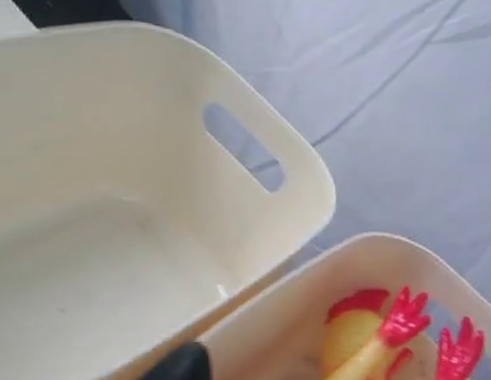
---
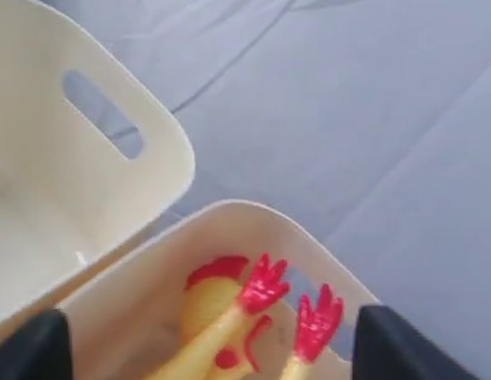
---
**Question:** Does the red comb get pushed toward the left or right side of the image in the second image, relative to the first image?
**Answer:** Left

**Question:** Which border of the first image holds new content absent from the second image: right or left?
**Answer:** Left

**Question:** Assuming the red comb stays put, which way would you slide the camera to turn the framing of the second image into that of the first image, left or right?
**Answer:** Left

